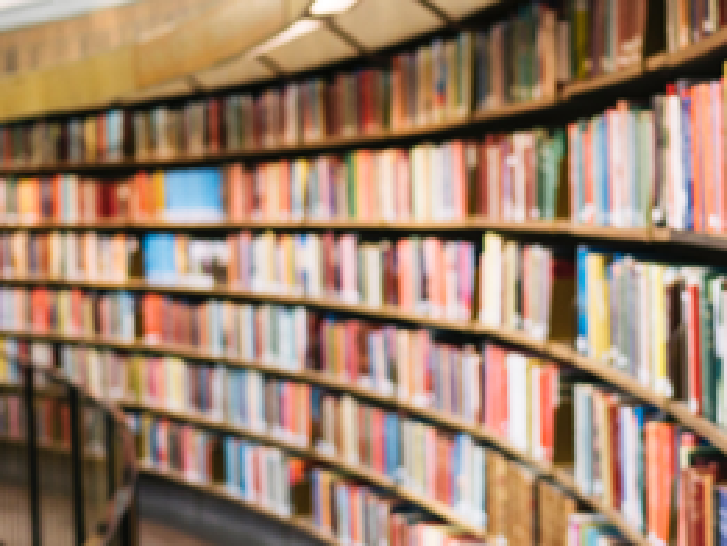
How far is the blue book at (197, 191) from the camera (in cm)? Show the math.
Endpoints: (164, 194), (222, 194)
Real size ≈ 29.0 cm
Size in the image = 222 − 164 = 58 px
Focal length ≈ 1370 px
Depth = focal length × real size / size in the image = 1370 × 29.0 / 58 = 685.0 cm
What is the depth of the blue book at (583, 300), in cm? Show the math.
Endpoints: (582, 246), (582, 353)
Real size ≈ 28.0 cm
Size in the image = 353 − 246 = 107 px
Depth = focal length × real size / size in the image = 1370 × 28.0 / 107 = 358.5 cm
